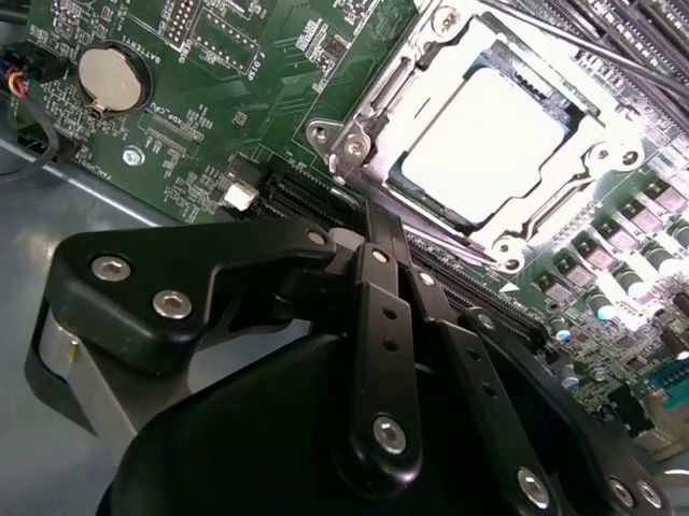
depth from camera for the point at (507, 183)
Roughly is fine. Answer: about 15 cm
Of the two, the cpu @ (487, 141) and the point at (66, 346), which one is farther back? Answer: the cpu @ (487, 141)
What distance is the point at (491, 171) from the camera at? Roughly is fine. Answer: about 15 cm
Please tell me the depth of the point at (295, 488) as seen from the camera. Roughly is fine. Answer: about 6 cm
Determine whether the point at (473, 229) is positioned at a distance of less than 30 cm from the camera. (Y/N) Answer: Y
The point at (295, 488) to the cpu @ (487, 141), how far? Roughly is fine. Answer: about 12 cm
